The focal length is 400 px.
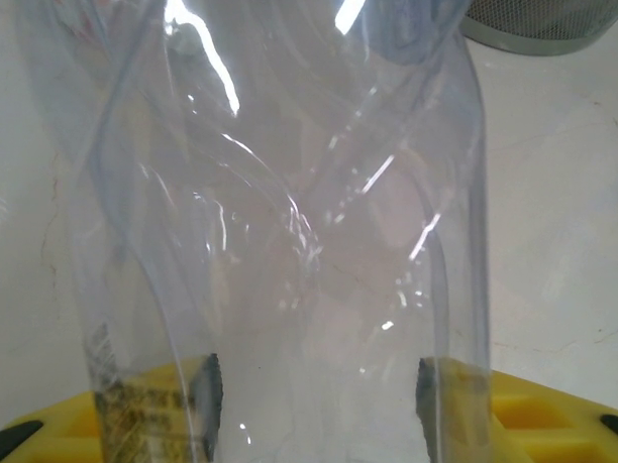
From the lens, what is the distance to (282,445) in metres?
0.220

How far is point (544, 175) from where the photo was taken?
0.299 meters

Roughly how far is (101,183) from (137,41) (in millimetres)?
137

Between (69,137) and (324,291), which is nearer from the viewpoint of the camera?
(324,291)

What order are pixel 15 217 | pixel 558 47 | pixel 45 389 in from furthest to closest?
pixel 558 47
pixel 15 217
pixel 45 389

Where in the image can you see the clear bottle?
(293, 240)

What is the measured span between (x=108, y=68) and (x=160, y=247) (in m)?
0.166

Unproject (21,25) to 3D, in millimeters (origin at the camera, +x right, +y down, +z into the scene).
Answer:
(-237, -170, 326)

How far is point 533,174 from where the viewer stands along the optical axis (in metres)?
0.299

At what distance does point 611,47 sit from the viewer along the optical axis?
36.8cm

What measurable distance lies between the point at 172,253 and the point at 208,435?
0.192 m

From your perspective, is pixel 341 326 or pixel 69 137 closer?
pixel 341 326

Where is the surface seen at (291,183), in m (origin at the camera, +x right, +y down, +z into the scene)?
(-0.013, -0.036, 0.294)

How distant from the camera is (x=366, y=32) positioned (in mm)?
366

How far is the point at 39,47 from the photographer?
0.318m

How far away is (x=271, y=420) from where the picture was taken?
0.736 feet

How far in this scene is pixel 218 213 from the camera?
0.277 metres

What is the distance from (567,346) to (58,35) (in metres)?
0.443
